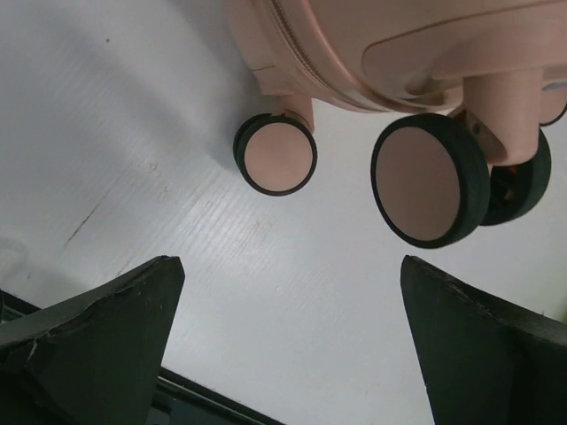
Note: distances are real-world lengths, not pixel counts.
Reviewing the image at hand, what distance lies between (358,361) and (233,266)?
185 millimetres

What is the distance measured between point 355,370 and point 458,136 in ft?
1.08

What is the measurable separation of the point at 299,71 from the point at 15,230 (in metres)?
0.21

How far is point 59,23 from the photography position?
23.8 cm

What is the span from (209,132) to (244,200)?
6.1 cm

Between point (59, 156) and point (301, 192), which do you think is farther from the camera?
point (301, 192)

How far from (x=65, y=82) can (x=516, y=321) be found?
276 mm

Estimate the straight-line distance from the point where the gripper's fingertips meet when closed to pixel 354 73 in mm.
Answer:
94

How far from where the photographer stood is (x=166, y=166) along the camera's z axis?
0.923 feet

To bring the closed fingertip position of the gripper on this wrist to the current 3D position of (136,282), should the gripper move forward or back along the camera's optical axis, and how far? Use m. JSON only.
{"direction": "back", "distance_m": 0.041}

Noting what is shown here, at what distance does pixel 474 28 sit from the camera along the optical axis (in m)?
0.12

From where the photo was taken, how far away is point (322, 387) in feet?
1.26

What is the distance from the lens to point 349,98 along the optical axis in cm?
19.9

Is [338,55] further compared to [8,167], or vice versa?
[8,167]

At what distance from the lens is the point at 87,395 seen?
8.1 cm

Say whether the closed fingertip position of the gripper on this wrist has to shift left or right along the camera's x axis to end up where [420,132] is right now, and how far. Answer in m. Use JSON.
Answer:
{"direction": "right", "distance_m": 0.054}

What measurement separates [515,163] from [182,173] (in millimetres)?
222

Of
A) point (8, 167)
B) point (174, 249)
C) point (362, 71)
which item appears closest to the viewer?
point (362, 71)

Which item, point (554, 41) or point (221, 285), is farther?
point (221, 285)

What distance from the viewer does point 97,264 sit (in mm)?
274

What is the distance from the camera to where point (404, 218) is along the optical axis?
0.16 metres

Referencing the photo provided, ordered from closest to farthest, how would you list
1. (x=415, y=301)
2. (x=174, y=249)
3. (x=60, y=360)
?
(x=60, y=360) → (x=415, y=301) → (x=174, y=249)

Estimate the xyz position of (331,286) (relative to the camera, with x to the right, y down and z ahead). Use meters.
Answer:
(0.045, 0.073, 0.366)

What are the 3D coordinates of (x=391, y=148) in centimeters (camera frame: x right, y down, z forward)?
(4.5, -2.7, 15.8)

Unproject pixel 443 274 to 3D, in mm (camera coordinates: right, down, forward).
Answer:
(48, 19, 112)

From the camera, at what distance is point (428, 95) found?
16.3 cm

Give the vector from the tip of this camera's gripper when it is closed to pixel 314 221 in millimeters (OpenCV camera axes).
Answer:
(27, -13, 197)
